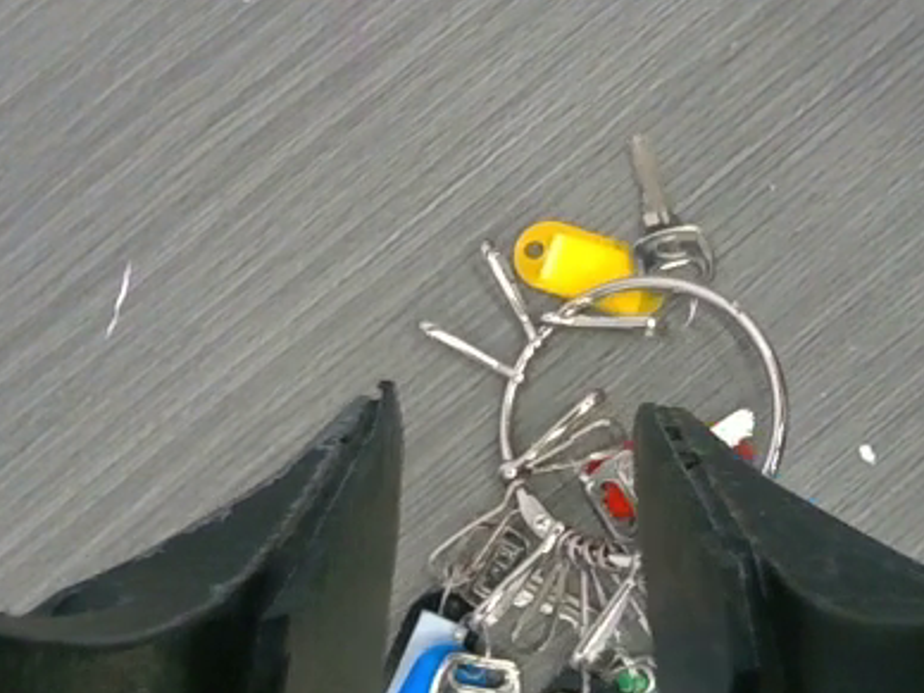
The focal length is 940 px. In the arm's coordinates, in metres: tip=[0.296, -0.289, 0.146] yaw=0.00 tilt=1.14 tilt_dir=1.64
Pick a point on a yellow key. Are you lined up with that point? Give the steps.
Yellow key: at (567, 260)
Spot straight below the gripper: (595, 488)
Error right in the image ≈ -0.006 m
Error up in the image ≈ 0.067 m
Image right, in the arm's axes = (cos(yaw), sin(yaw)) = (cos(0.00), sin(0.00)) = (1.000, 0.000)
Image up, in the arm's axes = (-sin(yaw), cos(yaw)) = (0.000, 1.000)
Move = error right × image right + error up × image up = -0.006 × (1.000, 0.000) + 0.067 × (0.000, 1.000) = (-0.006, 0.067) m
Goal = tip + move = (0.296, -0.289) + (-0.006, 0.067) = (0.290, -0.222) m
Length of the move = √((-0.006)² + 0.067²) = 0.067 m
Lined up (within 0.02 m)? 0.067 ≥ 0.02, so no
